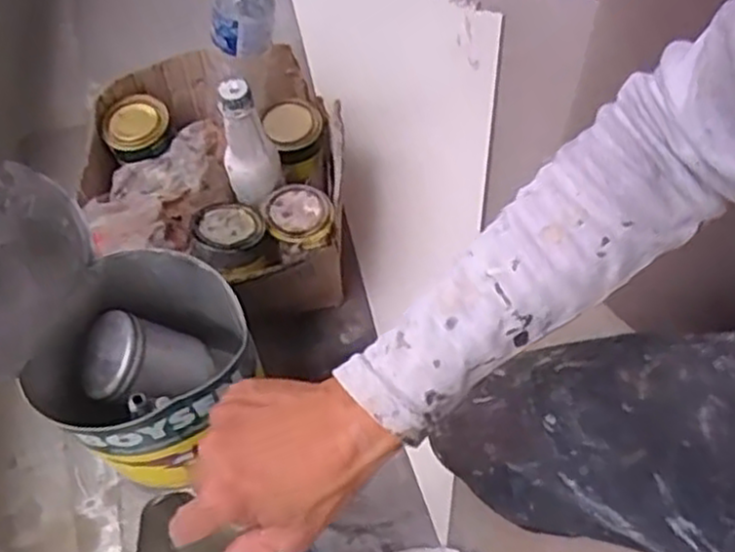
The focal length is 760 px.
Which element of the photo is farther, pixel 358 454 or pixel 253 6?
pixel 253 6

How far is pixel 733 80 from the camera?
338 millimetres

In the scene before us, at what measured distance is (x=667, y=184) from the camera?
39.2cm

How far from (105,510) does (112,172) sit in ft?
1.129

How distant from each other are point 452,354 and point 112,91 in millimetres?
577

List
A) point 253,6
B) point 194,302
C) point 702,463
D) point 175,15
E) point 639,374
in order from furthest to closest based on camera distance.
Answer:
1. point 175,15
2. point 253,6
3. point 194,302
4. point 639,374
5. point 702,463

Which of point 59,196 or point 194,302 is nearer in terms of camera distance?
point 59,196

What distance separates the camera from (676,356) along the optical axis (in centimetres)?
54.3

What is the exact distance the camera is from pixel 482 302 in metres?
0.398

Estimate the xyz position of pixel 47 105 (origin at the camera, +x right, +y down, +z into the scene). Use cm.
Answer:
(-46.0, -24.1, 114.1)

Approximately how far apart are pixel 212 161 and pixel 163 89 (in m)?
0.128

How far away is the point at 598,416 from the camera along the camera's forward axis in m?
0.533

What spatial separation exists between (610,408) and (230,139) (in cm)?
42.7

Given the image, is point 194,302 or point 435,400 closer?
point 435,400

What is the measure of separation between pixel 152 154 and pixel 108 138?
0.047 meters

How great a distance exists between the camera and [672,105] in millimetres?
376

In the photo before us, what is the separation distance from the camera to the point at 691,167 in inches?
15.03

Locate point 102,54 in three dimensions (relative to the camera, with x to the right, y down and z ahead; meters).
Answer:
(-0.392, -0.326, 1.182)

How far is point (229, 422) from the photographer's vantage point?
40.2cm

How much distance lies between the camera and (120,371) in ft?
2.078

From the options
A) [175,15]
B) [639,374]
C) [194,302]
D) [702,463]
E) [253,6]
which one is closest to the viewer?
[702,463]

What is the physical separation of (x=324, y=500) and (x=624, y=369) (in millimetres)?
267

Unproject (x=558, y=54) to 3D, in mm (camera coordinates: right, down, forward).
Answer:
(239, -275, 981)
